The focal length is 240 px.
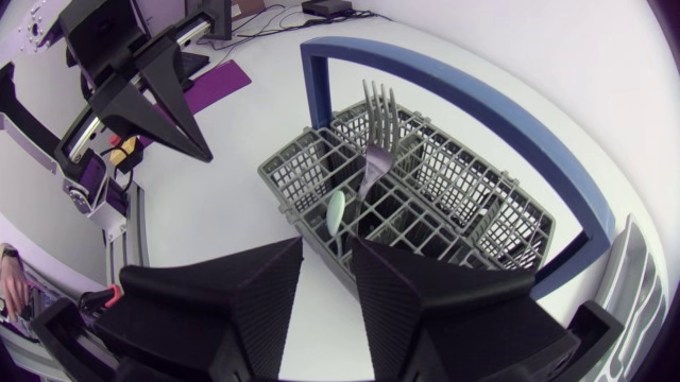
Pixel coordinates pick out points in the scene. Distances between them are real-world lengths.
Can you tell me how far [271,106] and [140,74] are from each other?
1.174ft

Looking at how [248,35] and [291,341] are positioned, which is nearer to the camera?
[291,341]

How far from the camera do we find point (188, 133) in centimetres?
12.8

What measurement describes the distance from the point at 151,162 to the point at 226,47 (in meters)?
0.612

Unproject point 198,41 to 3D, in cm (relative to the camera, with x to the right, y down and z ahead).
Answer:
(-71.4, -74.2, 100.7)

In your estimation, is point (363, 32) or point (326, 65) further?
point (363, 32)

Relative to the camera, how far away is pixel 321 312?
0.760 ft

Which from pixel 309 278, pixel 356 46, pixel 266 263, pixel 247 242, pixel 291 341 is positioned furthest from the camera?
pixel 247 242

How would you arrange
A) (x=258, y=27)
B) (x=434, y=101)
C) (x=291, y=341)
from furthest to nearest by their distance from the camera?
(x=258, y=27), (x=434, y=101), (x=291, y=341)

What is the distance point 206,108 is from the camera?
514 mm

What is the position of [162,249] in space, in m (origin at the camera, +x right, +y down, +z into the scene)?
(-0.263, 0.111, 0.300)

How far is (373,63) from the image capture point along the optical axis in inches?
4.30

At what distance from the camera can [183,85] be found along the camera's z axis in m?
0.596

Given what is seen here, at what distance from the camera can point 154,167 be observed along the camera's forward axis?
422 mm

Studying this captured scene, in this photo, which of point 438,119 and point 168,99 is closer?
point 168,99

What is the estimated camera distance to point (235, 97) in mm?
521

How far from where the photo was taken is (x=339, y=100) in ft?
1.460

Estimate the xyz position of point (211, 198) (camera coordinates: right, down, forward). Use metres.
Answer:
(-0.185, 0.031, 0.345)

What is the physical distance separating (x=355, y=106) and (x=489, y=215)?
16.0cm

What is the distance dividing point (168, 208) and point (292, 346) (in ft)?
0.996

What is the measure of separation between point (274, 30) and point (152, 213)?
0.805m

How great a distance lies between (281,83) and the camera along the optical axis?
1.713 feet
